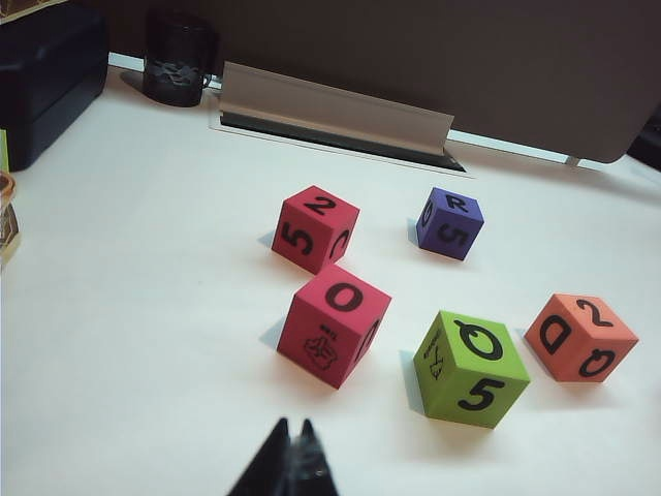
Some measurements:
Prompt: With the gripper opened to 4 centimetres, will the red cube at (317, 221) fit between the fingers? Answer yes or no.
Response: no

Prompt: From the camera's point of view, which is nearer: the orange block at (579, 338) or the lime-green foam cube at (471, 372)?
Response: lime-green foam cube

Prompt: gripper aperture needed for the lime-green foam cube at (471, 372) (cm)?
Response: 7.9

